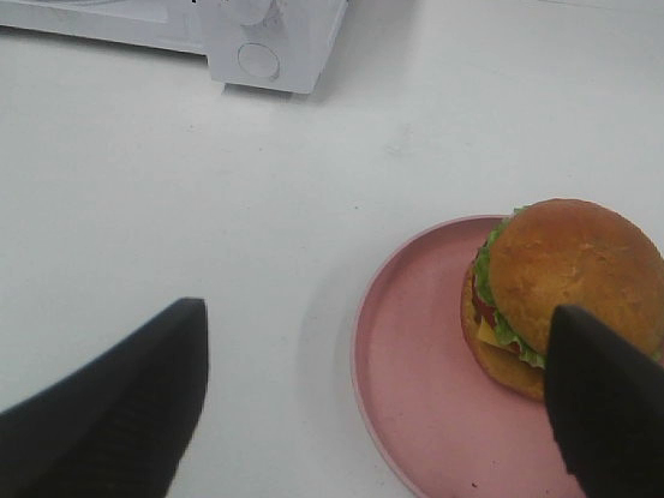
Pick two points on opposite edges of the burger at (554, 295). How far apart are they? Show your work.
Actual size ≈ 11.5 cm
Edge pixels: (464, 328), (662, 258)
Size in the image = √((662 − 464)² + (328 − 258)²) = 210 px
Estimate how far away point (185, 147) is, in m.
0.496
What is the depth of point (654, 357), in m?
0.303
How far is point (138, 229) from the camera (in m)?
0.437
